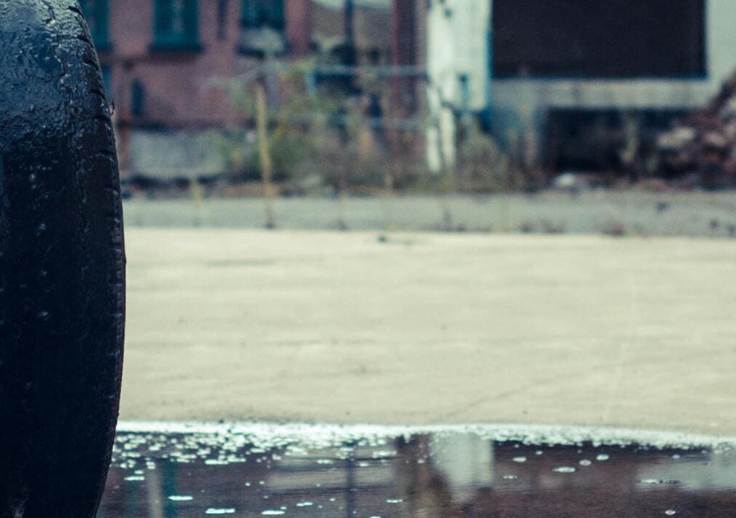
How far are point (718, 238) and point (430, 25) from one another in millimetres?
13772

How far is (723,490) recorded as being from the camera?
5273 mm

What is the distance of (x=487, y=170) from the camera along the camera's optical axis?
2246cm

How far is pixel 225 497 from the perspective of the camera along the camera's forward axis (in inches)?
203

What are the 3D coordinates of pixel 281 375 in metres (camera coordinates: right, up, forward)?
(-0.31, -0.42, 7.56)

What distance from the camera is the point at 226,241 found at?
575 inches

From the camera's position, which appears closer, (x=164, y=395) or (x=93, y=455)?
(x=93, y=455)

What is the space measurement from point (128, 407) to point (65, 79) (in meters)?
3.29

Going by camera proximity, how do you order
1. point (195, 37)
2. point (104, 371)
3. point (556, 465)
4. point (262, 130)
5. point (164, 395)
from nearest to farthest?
point (104, 371) → point (556, 465) → point (164, 395) → point (262, 130) → point (195, 37)

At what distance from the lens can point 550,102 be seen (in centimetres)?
2581

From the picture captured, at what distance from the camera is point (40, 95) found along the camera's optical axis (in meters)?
3.58

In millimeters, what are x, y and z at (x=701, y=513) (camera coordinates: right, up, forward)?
(778, -595, 4954)

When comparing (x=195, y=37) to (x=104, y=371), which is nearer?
(x=104, y=371)

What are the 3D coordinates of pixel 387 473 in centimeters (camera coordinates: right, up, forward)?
(5, -56, 554)

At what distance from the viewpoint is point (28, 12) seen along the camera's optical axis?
12.1ft

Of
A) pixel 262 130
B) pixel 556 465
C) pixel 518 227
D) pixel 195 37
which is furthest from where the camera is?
pixel 195 37

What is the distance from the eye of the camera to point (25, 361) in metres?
3.46

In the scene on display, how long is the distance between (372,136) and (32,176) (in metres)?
21.9

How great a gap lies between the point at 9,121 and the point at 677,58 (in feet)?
85.0

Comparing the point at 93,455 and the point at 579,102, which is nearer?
the point at 93,455

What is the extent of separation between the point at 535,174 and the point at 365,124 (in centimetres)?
219

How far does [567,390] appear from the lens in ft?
23.4

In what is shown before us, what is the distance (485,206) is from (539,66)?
10198mm
